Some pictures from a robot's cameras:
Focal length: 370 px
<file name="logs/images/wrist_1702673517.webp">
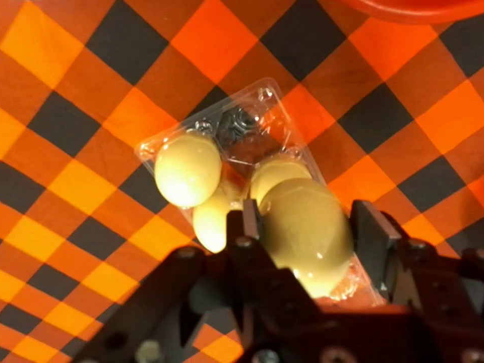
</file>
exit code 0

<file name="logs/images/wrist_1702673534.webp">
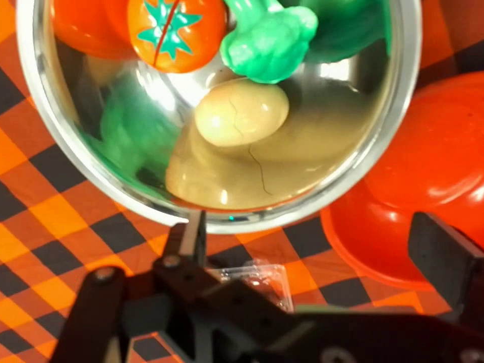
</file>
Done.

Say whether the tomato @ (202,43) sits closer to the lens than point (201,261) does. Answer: no
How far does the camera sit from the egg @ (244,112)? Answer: It's about 9.3 inches away.
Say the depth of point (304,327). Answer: Looks like 3.2 inches.
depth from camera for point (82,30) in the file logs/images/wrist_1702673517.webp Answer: Roughly 9.3 inches.
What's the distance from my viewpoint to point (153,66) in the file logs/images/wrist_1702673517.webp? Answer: Somewhere near 9.8 inches.
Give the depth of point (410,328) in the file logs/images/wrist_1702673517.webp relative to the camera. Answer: About 3.6 inches from the camera.
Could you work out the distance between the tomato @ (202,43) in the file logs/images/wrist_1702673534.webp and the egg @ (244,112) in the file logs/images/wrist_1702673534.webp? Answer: Straight line: 1.9 inches.
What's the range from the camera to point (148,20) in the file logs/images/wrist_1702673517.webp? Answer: Somewhere near 9.2 inches.
